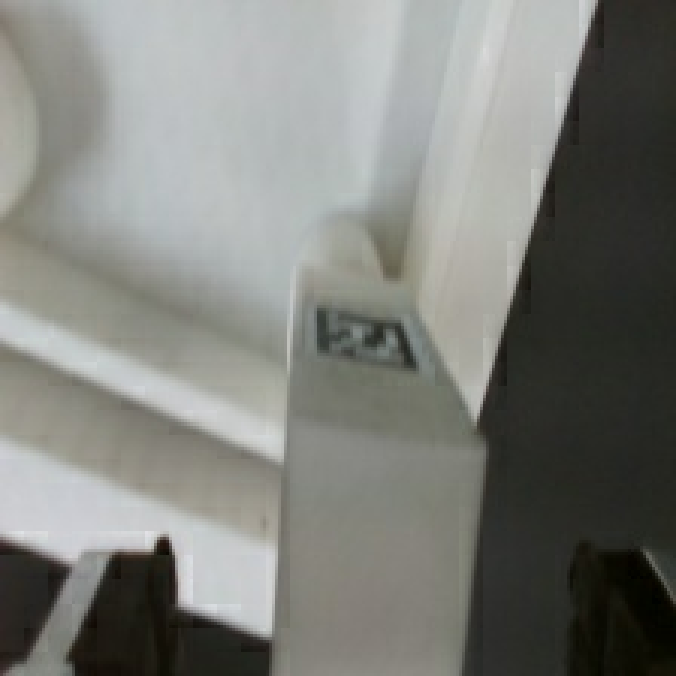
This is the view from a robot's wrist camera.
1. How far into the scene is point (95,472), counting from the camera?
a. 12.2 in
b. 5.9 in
b
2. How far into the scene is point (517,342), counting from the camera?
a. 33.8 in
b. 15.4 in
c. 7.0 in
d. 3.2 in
c
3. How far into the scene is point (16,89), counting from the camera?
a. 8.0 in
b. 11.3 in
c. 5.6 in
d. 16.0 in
c
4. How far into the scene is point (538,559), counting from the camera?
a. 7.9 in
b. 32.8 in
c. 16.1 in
a
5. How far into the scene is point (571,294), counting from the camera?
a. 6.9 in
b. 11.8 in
a
